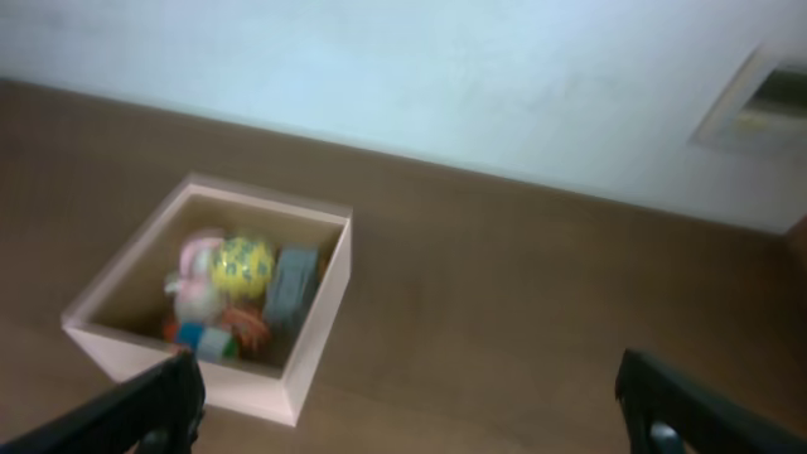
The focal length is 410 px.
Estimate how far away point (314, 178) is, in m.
0.64
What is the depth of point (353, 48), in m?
0.59
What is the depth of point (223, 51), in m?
0.63
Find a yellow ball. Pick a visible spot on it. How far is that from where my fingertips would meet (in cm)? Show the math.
Where the fingertips would meet: pixel (399, 375), depth ≈ 9.5 cm
Yellow ball: pixel (242, 265), depth ≈ 40.7 cm
Ahead = object depth - fingertip depth = 40.7 - 9.5 = 31.2 cm
Right of the fingertips ≈ -15.6 cm
Down from the fingertips ≈ 0.5 cm
Total distance = √(ahead² + right² + down²) = √(31.2² + (-15.6)² + 0.5²) = 34.9 cm
